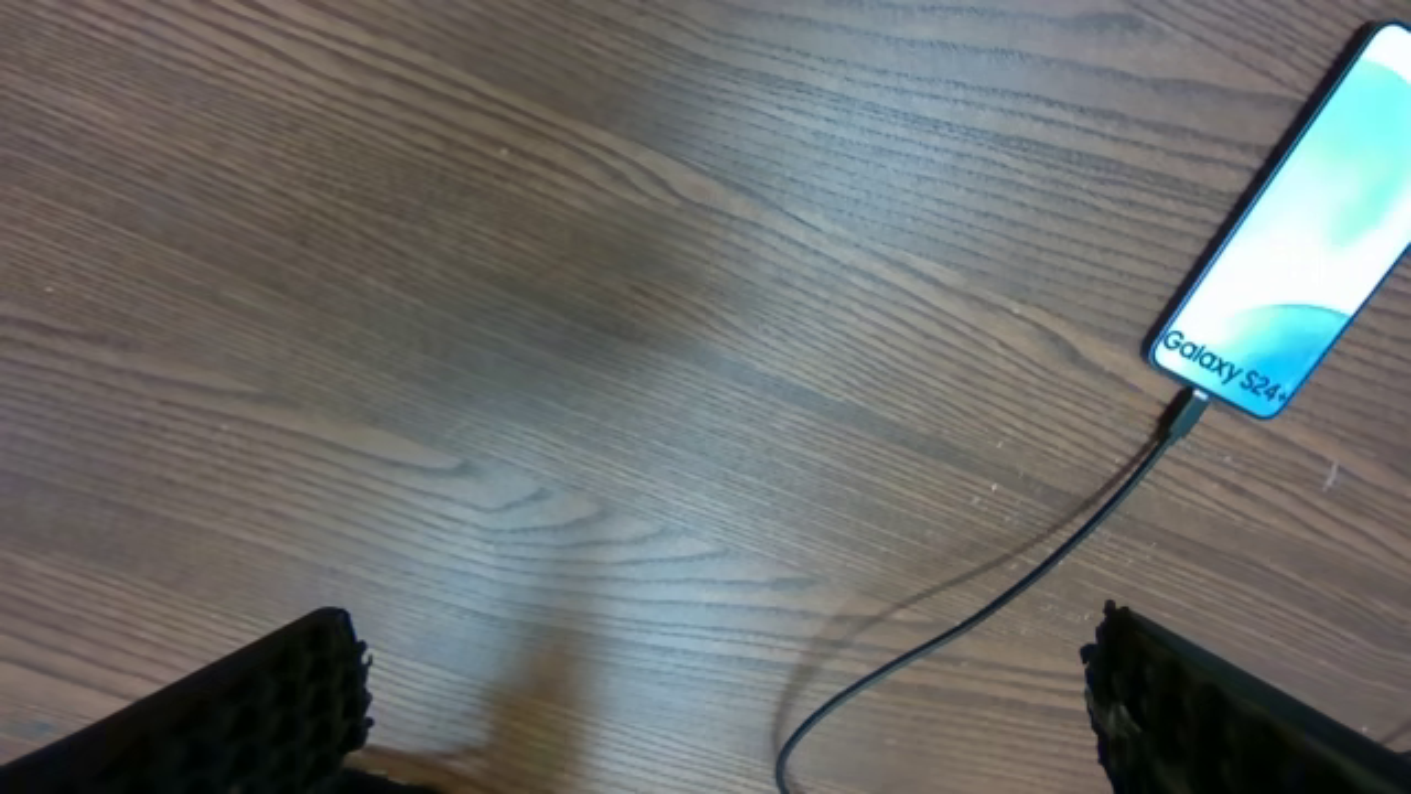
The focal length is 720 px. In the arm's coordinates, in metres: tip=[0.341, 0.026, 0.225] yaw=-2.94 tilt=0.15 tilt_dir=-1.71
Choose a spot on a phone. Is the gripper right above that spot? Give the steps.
Phone: pixel (1301, 261)
Spot straight below the gripper: (678, 311)
Gap right in the image ≈ 0.272 m
Gap up in the image ≈ 0.024 m
Image right, in the arm's axes = (cos(yaw), sin(yaw)) = (cos(-2.94), sin(-2.94)) = (-0.980, -0.200)
Image up, in the arm's axes = (-sin(yaw), cos(yaw)) = (0.200, -0.980)
Move = gap right × image right + gap up × image up = 0.272 × (-0.980, -0.200) + 0.024 × (0.200, -0.980) = (-0.262, -0.078) m
Goal = tip + move = (0.341, 0.026) + (-0.262, -0.078) = (0.079, -0.052) m
Distance to move = √((-0.262)² + (-0.078)²) = 0.273 m
Lined up (within 0.02 m)? 0.273 ≥ 0.02, so no
